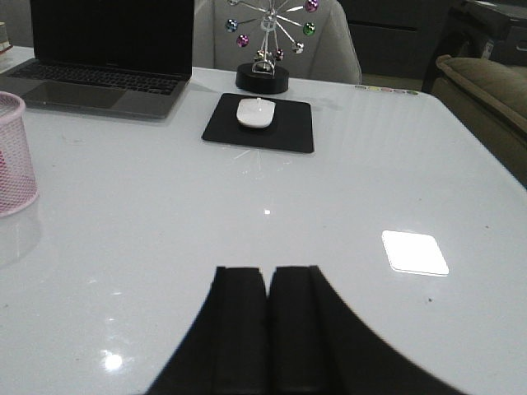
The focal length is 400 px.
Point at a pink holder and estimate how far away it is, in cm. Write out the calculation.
Pixel: (19, 192)
Endpoints: (18, 98), (18, 210)
Span in the image = 210 - 98 = 112 px
Physical span ~ 10.9 cm
Depth = focal length * physical span / span in the image = 400 * 10.9 / 112 = 38.9 cm
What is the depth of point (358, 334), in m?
0.083
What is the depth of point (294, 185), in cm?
50.1
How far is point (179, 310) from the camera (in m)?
0.323
